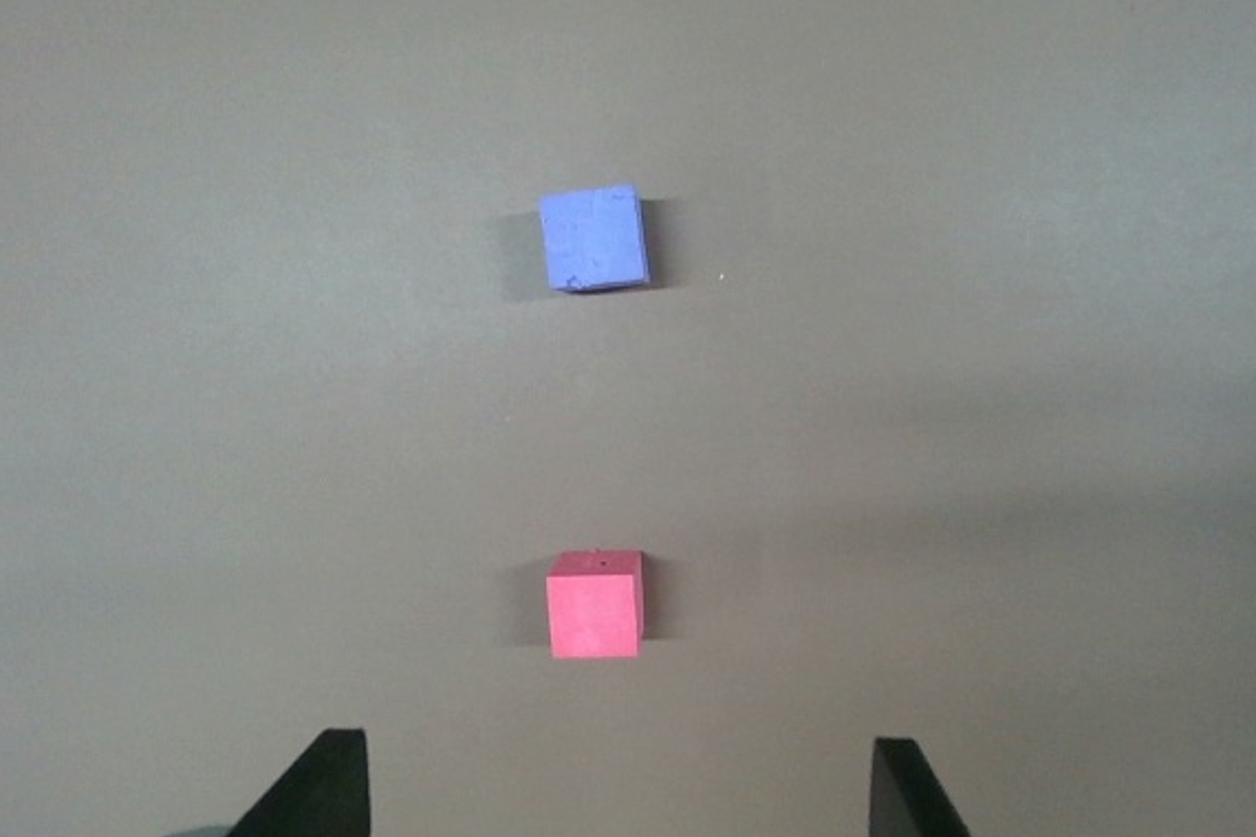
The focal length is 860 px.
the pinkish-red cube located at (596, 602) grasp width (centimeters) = 6.6
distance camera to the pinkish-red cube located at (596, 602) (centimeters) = 58.1
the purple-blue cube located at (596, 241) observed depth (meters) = 0.540
